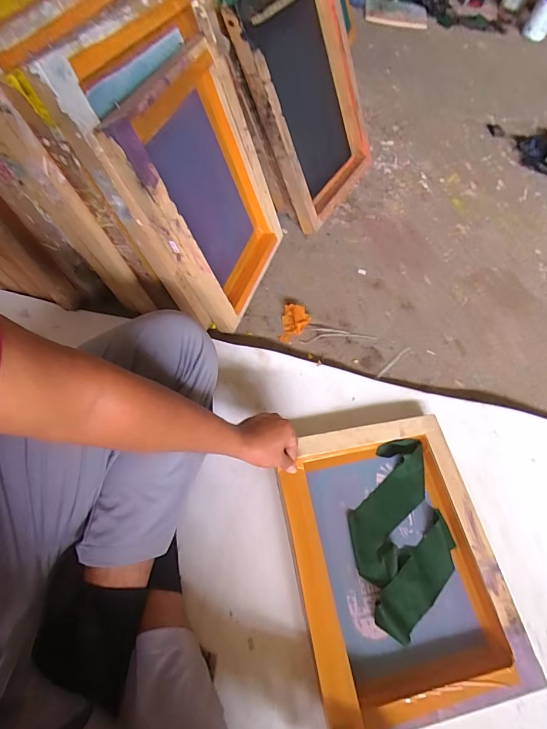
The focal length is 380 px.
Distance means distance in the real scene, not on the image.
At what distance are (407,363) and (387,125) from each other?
2.730 ft

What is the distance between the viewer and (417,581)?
0.603 meters

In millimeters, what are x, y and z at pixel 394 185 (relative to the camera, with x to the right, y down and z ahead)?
(337, -501, 1049)

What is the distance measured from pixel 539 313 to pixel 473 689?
0.777 metres

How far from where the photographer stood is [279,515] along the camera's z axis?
63.3 centimetres

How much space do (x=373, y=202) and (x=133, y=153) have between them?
705 millimetres

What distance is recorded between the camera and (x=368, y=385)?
2.511 ft

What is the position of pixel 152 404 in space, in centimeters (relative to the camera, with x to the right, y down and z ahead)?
(-13.3, 4.4, 41.5)

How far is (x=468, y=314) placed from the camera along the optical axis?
0.873 m

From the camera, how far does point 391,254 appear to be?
3.122 ft

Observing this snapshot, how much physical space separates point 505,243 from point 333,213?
466mm

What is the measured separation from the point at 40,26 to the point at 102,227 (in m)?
0.242

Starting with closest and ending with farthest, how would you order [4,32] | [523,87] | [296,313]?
[4,32] → [296,313] → [523,87]

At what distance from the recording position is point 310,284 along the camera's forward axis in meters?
0.887

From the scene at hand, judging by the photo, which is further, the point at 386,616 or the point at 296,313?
the point at 296,313

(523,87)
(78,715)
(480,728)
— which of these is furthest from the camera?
(523,87)

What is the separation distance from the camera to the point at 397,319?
870 mm

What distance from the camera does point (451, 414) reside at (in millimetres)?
738

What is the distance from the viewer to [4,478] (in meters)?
0.457

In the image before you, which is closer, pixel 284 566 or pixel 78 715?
pixel 78 715

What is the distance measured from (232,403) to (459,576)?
483 millimetres

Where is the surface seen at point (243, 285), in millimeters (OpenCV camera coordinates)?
(-65, -169, 803)

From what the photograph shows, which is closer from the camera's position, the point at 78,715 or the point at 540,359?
the point at 78,715
